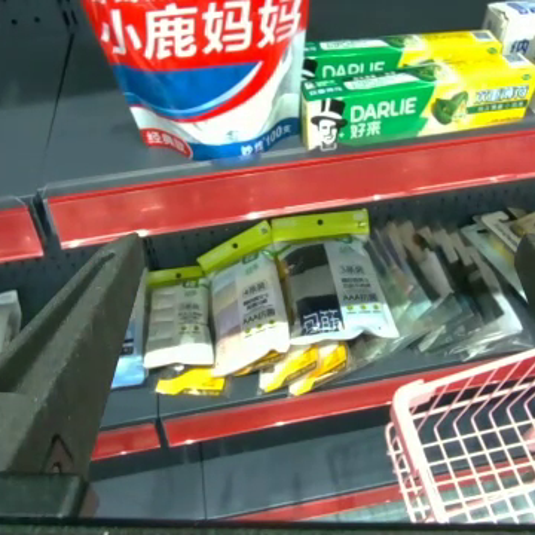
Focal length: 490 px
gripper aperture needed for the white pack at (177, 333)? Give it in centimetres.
I'd put it at 8.2 centimetres.

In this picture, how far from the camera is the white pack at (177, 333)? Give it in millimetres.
677 millimetres.

